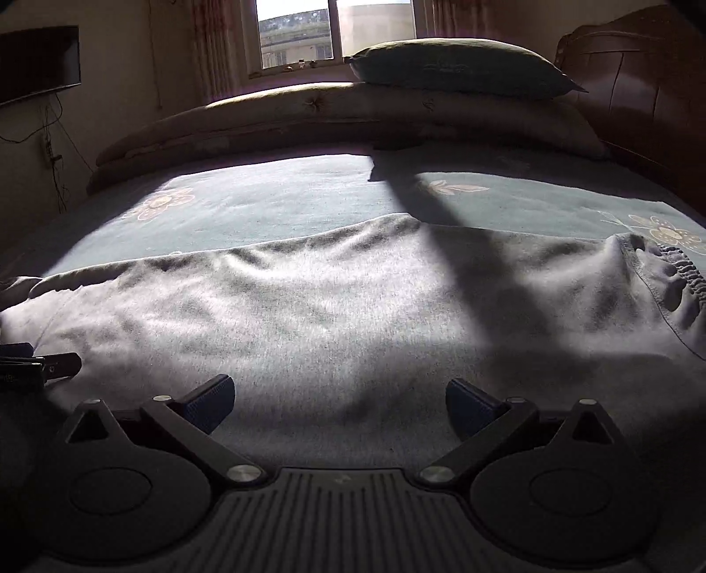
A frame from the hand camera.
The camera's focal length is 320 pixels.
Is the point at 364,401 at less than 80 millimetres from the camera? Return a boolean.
false
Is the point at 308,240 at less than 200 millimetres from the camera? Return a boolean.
false
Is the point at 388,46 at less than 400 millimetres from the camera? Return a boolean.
false
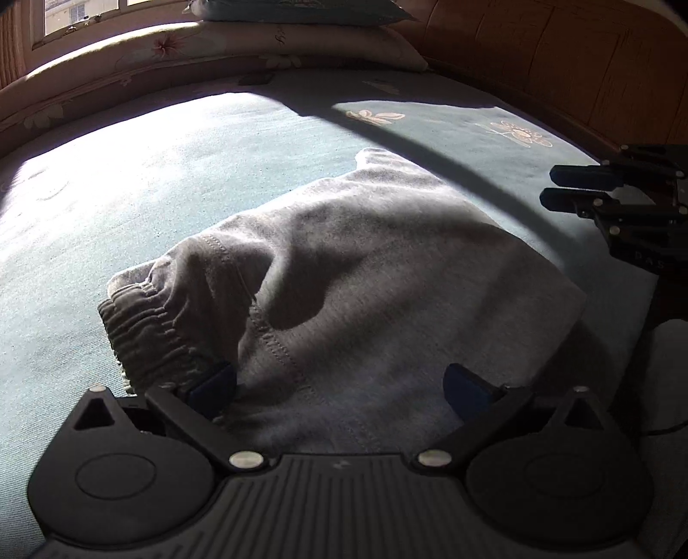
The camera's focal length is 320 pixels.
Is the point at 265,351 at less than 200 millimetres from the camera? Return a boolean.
true
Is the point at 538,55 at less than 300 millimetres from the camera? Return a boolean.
false
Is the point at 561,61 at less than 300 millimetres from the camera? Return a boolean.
false
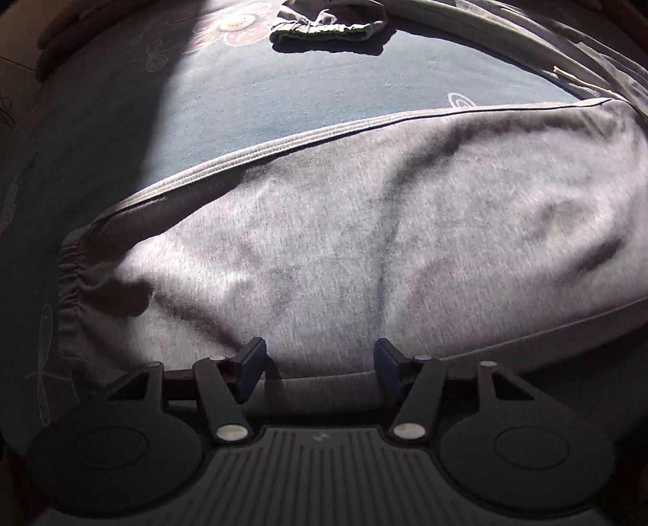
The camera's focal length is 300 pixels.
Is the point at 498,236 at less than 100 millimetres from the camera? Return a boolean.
false
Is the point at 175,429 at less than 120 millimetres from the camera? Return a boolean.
true
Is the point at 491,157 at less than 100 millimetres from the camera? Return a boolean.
false
